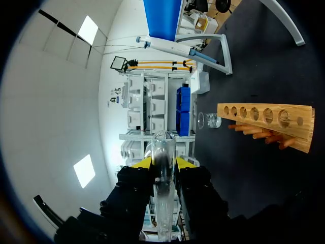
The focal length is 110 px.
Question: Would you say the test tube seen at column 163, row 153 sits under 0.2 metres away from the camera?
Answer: yep

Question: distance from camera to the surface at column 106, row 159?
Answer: 2.54 metres

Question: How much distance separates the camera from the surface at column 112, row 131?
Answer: 2.43 metres

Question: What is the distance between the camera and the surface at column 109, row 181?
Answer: 2.62 metres

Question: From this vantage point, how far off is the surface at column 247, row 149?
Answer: 0.22 metres

